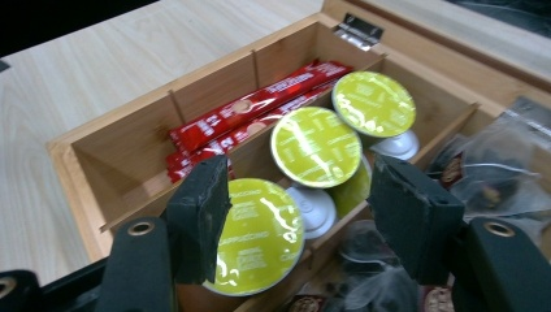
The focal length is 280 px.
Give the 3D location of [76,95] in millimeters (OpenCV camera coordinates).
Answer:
(-220, -66, 310)

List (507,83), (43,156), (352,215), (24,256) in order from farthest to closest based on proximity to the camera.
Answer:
(43,156) > (24,256) > (507,83) > (352,215)

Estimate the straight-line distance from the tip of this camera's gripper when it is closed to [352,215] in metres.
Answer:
0.041

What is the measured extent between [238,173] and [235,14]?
305 mm

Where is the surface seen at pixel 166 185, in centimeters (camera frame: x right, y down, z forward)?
(-8.7, 2.4, 22.6)

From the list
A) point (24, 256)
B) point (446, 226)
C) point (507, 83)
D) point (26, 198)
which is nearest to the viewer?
point (446, 226)

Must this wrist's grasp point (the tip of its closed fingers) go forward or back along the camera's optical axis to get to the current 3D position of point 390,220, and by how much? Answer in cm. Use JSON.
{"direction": "back", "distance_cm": 3.0}

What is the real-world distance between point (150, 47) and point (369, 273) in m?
0.359

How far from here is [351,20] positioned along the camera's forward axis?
22.9 cm

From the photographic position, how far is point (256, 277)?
11.1 cm

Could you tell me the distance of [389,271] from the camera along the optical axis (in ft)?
0.401

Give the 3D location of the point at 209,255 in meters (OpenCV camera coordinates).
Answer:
(-0.017, 0.026, 0.075)

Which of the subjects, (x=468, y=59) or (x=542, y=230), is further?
(x=468, y=59)

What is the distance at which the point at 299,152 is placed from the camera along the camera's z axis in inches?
6.27

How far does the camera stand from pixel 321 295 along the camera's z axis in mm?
154

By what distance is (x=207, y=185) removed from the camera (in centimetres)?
7.6

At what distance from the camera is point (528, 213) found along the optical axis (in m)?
0.150

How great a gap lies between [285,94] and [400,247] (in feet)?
0.499

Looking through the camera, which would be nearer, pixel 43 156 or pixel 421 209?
pixel 421 209

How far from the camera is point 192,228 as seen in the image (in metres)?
0.067

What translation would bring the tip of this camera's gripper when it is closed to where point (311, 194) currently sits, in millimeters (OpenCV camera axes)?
(13, 17, 62)

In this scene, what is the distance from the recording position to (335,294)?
154 mm

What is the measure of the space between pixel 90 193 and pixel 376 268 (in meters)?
0.155

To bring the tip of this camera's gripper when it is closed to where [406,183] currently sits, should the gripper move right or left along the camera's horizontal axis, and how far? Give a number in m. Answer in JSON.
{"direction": "right", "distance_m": 0.027}

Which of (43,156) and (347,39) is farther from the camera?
(43,156)

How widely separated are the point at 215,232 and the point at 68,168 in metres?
0.127

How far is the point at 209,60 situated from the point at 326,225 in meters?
0.256
